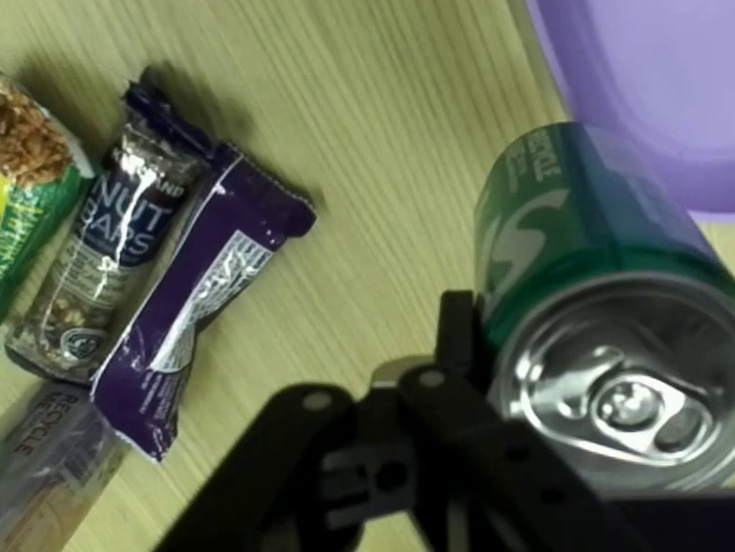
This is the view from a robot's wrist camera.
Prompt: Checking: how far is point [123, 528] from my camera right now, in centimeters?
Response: 41.3 cm

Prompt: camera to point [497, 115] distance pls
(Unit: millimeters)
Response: 284 mm

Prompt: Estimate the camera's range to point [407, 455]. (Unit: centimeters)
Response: 11.9 cm

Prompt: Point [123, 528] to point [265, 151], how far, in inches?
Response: 9.1 in

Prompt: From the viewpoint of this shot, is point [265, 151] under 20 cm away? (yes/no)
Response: no

